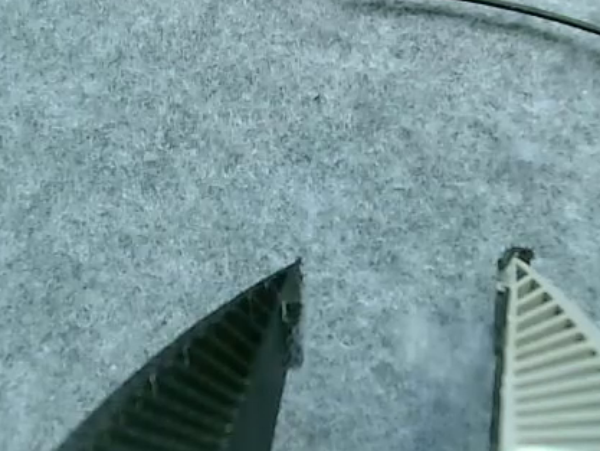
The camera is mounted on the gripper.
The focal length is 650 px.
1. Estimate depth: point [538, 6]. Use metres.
It's about 0.138 m away.
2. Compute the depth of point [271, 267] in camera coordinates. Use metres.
Close to 0.158 m.
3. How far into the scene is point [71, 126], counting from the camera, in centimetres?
Point [71, 126] sits about 18.7 cm away.
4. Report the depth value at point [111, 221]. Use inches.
It's about 7.0 in away.
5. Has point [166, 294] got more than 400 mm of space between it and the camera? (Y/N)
N
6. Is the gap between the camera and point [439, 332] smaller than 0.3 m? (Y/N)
Y
